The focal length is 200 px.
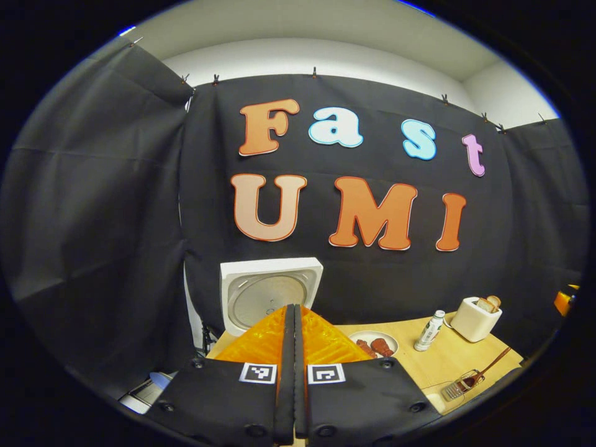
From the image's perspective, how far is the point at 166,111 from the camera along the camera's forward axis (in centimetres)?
62.8

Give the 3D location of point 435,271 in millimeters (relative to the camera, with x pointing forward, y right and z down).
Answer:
(747, 648, 254)

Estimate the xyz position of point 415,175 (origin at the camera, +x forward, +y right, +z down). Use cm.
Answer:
(73.0, 50.7, -23.6)

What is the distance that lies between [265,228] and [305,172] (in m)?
0.31

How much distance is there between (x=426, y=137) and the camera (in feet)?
2.33

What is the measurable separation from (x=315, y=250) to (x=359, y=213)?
243mm

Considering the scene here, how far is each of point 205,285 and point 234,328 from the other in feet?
1.87

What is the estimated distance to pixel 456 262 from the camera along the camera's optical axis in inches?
28.87

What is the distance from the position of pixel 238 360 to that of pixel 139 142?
844 mm

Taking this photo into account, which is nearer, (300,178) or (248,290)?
(248,290)

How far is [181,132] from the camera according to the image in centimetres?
77.9

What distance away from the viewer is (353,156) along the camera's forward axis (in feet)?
2.46

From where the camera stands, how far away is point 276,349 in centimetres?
8.3

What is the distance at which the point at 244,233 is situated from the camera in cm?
83.0

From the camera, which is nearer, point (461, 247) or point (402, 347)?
point (402, 347)

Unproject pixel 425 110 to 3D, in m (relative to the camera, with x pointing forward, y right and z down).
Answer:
(0.697, 0.657, -0.658)

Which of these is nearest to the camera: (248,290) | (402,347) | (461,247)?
(248,290)

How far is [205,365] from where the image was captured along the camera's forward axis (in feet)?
0.18

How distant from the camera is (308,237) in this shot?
793 mm

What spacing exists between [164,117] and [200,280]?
90.7cm

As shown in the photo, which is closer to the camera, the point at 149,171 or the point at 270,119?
the point at 149,171

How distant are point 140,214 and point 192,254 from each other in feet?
1.16

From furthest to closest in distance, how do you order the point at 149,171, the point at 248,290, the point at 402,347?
the point at 149,171 > the point at 402,347 > the point at 248,290
